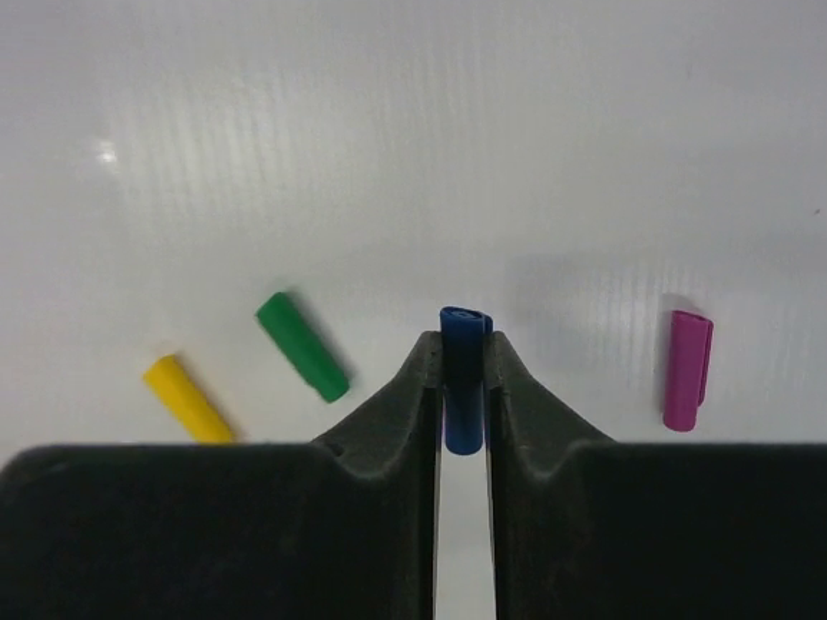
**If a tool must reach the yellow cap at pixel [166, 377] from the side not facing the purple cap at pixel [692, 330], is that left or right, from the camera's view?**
Left

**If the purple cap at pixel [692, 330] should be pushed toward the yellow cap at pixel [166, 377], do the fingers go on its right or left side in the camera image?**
Right

